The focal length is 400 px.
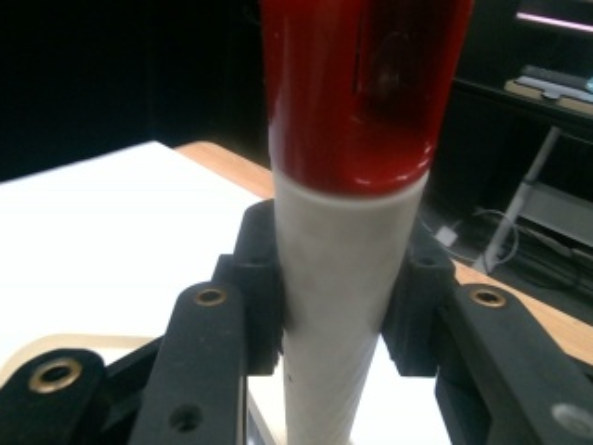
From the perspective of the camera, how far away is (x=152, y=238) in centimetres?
40.8

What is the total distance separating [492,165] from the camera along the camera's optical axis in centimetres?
158.7

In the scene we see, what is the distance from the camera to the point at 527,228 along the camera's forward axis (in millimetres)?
1709

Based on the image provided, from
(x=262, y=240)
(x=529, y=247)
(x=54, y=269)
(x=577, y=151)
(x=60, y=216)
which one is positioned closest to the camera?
(x=262, y=240)

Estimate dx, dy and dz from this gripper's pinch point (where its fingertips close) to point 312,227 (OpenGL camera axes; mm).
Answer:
(-5, 6, 47)

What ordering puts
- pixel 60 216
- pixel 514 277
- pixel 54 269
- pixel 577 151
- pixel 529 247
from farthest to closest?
pixel 529 247 → pixel 514 277 → pixel 577 151 → pixel 60 216 → pixel 54 269

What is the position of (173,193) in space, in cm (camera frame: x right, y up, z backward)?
(-14.9, 3.5, -48.5)

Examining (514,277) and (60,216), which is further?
(514,277)

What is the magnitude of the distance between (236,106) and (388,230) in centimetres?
150.8

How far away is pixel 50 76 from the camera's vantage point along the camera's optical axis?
3.469 feet

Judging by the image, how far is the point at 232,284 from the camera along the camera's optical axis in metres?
0.075

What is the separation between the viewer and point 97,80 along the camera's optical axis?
1.167 metres

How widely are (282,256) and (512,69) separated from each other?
5.962 feet

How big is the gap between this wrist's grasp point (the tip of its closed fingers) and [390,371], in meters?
0.240

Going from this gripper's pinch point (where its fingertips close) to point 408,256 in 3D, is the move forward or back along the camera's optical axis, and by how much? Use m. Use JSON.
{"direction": "back", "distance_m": 0.033}

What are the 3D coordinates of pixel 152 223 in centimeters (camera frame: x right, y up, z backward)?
(-15.4, -0.1, -43.0)

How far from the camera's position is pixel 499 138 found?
153.8 centimetres

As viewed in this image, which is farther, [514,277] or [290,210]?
[514,277]

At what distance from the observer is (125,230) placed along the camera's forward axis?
0.410 m

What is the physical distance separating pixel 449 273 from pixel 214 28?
1.478m

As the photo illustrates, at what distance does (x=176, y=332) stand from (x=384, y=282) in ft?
0.125

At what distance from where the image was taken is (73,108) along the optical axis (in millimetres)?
1140

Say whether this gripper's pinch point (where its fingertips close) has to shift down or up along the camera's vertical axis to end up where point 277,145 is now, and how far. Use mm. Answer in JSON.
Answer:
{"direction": "up", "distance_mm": 18}

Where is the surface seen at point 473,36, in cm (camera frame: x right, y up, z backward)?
(71.8, 75.7, -163.3)

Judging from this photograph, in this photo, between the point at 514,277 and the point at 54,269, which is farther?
the point at 514,277

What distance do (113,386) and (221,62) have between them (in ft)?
4.950

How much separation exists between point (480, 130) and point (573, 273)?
2.441 feet
